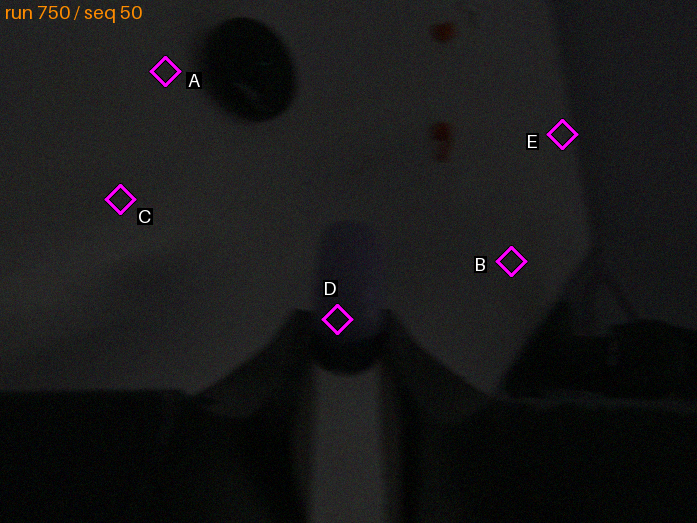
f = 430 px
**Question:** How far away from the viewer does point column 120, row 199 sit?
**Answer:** 17.5 centimetres

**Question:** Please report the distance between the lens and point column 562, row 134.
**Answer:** 59.8 centimetres

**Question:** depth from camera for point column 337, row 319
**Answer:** 11.6 centimetres

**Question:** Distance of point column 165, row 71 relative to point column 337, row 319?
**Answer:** 15.1 centimetres

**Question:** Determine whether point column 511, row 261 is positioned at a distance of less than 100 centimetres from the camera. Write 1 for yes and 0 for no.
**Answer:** 1

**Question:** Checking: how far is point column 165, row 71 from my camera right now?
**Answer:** 19.2 centimetres

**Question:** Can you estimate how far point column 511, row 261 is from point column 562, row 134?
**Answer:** 26.8 centimetres

